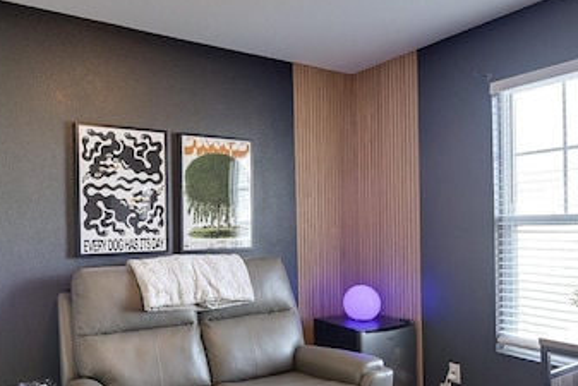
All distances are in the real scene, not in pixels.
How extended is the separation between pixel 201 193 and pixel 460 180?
1.64 m

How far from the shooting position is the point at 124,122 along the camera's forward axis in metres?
2.92

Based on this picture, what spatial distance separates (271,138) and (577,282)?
2036mm

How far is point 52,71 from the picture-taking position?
8.85ft

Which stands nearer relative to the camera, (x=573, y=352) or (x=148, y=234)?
(x=573, y=352)

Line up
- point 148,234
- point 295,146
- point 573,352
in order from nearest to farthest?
1. point 573,352
2. point 148,234
3. point 295,146

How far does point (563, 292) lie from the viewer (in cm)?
279

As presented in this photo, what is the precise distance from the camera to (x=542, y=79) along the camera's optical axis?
2.89 metres

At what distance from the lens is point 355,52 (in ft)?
11.7

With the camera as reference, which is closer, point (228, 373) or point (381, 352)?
point (228, 373)

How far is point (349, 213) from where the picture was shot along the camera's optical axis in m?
3.98

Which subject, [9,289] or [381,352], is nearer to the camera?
[9,289]

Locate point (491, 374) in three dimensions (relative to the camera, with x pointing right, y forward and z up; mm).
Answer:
(1210, 3037, -1104)

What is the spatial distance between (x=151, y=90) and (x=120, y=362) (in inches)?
64.2

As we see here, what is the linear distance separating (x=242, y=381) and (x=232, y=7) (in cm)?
201

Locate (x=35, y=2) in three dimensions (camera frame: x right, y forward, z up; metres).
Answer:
(-1.33, 2.60, 0.99)

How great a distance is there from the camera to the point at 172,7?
274 cm

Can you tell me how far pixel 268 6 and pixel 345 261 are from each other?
2011 mm

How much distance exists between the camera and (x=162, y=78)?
122 inches

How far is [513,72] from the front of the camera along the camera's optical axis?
9.98ft

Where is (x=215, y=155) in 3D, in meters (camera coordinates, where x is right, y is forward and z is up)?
(-0.49, 3.25, 0.24)

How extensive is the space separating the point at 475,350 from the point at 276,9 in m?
2.35

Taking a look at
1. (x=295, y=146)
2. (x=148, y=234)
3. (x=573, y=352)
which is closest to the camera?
(x=573, y=352)
